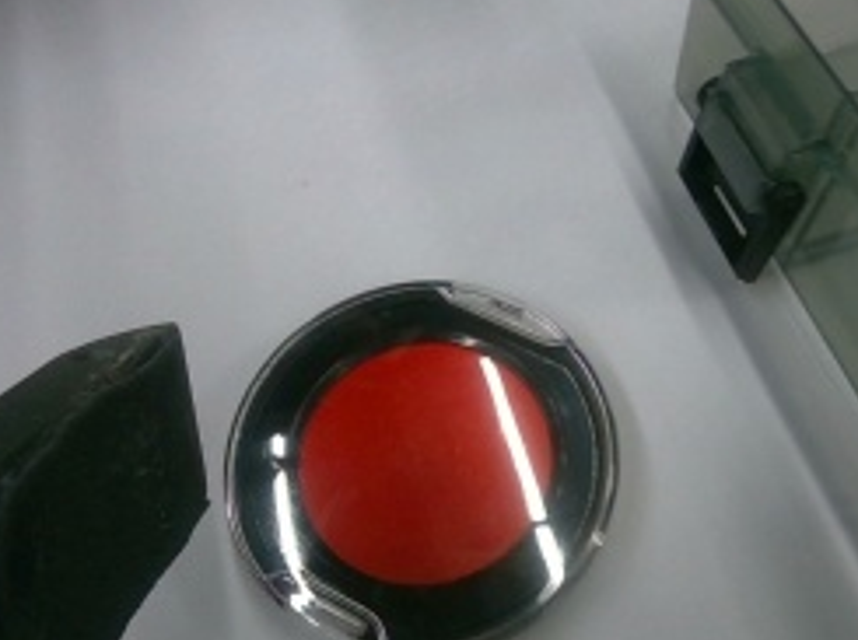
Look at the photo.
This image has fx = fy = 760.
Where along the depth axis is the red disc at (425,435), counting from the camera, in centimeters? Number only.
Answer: 12.1
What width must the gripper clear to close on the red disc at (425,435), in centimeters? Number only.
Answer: 3.9
